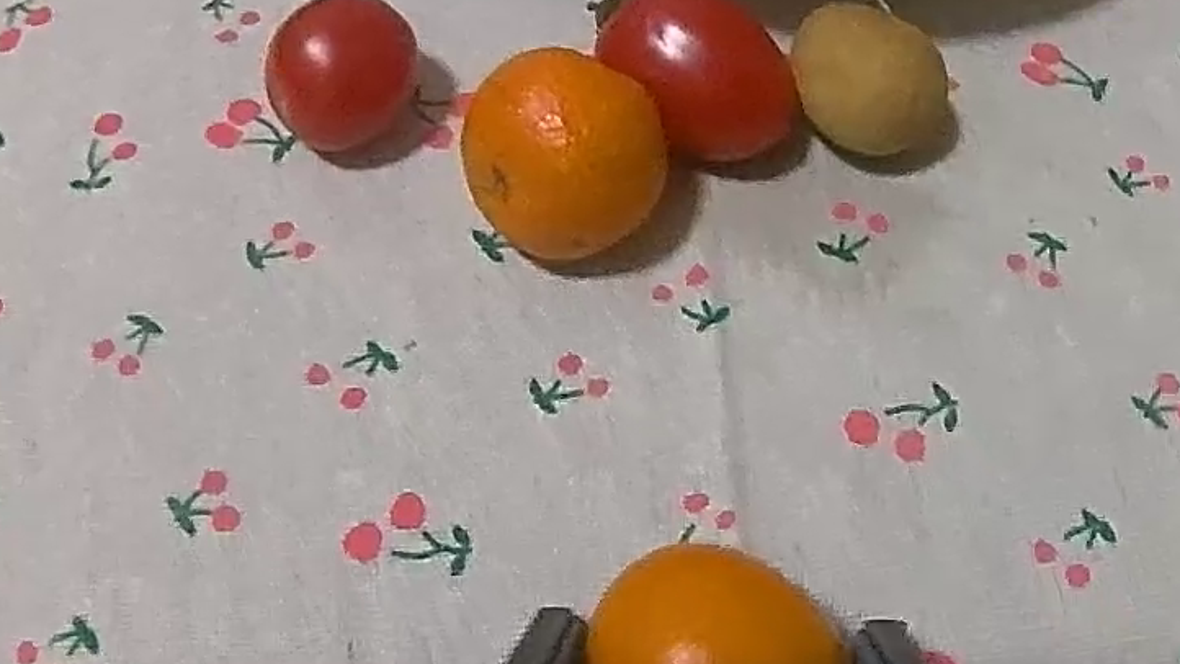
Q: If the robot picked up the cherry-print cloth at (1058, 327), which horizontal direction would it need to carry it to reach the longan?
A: Left
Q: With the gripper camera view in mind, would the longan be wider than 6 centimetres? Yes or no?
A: No
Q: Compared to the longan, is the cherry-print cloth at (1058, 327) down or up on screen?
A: Down
